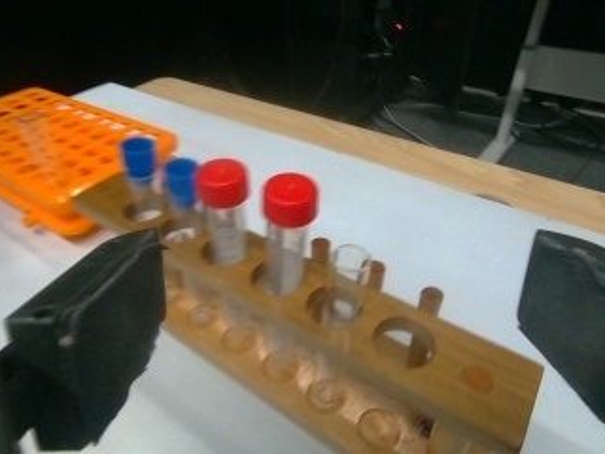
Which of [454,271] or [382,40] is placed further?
[382,40]

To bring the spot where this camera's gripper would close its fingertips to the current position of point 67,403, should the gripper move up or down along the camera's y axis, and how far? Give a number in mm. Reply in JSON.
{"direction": "down", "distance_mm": 19}

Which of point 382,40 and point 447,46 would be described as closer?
point 447,46

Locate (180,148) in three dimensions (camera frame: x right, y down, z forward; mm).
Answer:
(-133, -85, 446)

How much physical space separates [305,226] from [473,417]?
8.2 cm

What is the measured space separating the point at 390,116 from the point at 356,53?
419 millimetres

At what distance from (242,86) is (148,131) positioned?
55.27 inches

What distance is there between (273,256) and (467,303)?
0.17m

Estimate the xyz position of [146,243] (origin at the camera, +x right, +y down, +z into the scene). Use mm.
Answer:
(-31, 3, 80)

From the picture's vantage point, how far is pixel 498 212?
0.34 meters

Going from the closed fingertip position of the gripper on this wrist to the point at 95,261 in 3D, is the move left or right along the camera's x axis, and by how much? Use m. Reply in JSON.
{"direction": "left", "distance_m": 0.045}

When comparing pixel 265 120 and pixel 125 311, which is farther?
pixel 265 120

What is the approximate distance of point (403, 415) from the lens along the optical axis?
0.20m

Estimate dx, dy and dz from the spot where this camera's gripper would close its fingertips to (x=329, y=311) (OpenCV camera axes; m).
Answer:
(0.003, 0.027, 0.051)

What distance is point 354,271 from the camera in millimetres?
150

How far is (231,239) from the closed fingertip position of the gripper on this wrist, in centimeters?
7.3

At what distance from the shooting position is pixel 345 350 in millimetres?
149

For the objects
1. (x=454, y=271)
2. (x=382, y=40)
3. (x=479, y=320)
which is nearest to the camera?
(x=479, y=320)

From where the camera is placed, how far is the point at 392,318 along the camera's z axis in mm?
160

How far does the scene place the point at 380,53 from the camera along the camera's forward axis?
176.9cm

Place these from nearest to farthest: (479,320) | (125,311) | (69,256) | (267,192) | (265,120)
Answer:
(125,311) < (267,192) < (479,320) < (69,256) < (265,120)

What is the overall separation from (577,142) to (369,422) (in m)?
1.85

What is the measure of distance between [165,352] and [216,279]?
3.92 inches

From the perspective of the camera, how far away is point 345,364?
0.496 ft

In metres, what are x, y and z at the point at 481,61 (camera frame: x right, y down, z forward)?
(0.857, -0.795, 1.966)

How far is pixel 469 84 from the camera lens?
205.4cm

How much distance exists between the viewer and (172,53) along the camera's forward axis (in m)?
1.55
